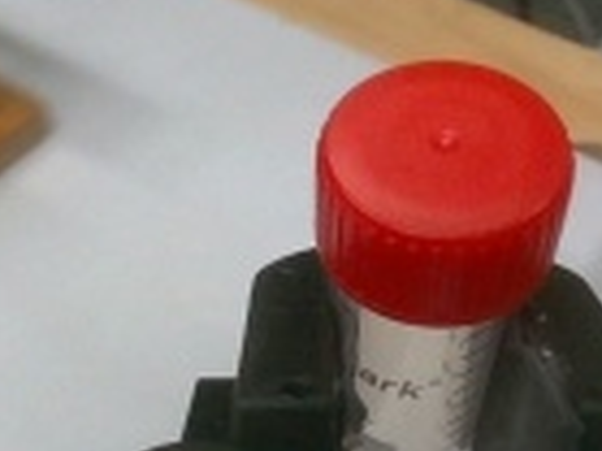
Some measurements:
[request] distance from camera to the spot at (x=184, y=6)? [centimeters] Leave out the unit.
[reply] 43.4
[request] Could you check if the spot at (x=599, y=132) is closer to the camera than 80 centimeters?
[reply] Yep
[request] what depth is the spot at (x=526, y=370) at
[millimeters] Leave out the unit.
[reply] 81
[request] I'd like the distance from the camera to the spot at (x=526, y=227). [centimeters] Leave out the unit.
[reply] 6.7
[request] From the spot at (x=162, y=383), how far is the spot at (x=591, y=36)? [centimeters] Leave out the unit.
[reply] 137.4
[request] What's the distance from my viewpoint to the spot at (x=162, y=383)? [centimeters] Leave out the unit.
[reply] 29.3
